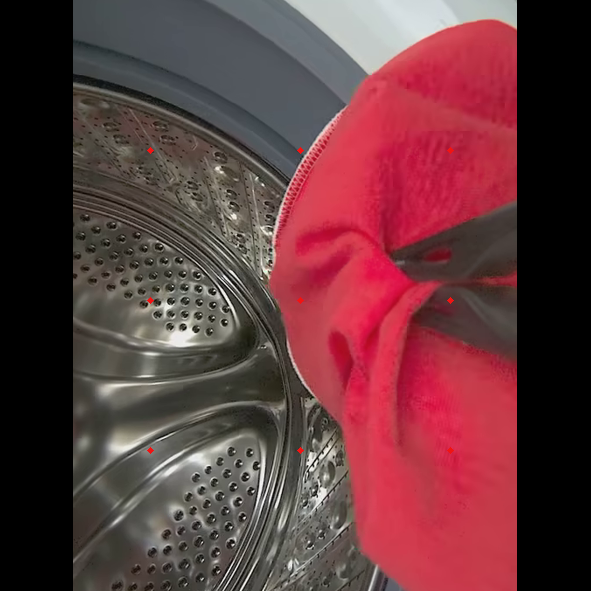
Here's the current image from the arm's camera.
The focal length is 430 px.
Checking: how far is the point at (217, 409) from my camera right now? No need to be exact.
0.45 m.

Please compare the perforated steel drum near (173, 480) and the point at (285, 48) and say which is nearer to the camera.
The point at (285, 48).

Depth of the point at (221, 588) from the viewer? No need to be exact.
0.42 m.

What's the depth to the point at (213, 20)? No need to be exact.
0.15 m.

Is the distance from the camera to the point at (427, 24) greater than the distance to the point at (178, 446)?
No.

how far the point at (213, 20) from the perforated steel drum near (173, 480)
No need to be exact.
0.40 m.

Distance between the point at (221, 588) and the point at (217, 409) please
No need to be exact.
0.17 m.

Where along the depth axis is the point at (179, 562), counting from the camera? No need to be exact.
0.41 m.

